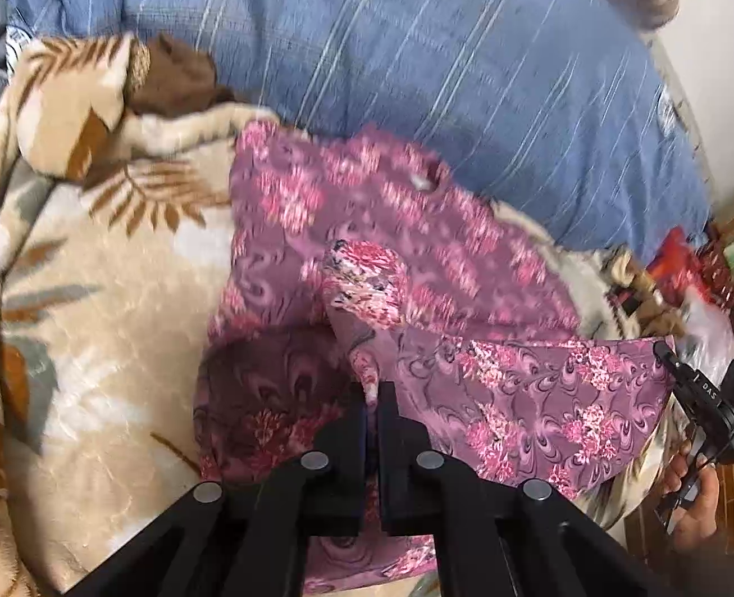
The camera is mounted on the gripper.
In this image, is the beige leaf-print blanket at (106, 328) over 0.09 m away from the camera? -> yep
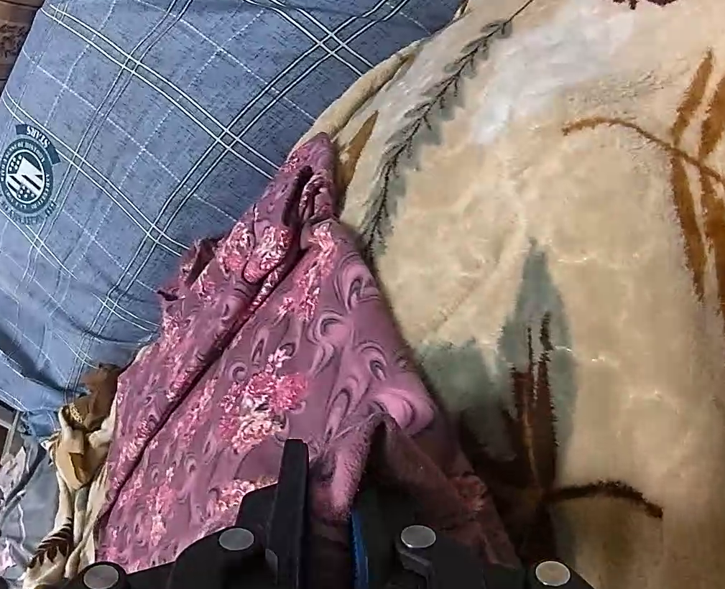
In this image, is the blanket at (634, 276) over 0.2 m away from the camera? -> nope
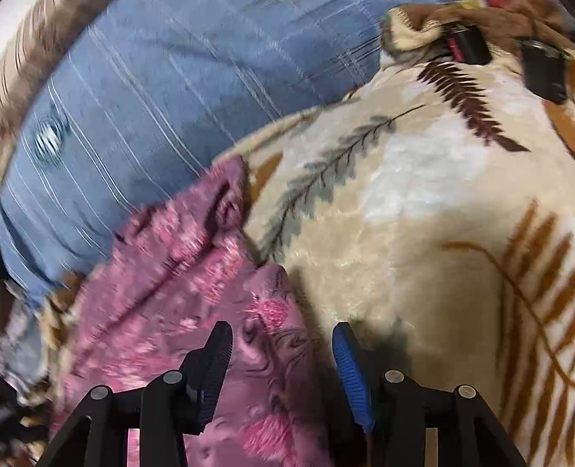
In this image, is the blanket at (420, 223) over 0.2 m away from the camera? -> nope
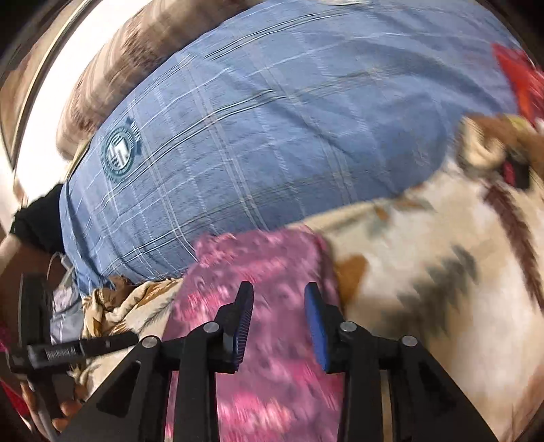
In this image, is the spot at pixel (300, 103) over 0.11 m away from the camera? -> yep
